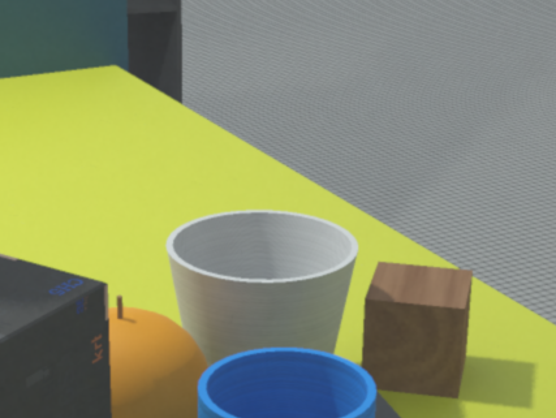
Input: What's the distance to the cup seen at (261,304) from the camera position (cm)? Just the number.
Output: 64
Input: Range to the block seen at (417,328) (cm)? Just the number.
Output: 69
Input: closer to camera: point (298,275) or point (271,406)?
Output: point (271,406)
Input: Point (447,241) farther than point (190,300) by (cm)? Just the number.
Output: 212
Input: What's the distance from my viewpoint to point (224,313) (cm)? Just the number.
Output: 65
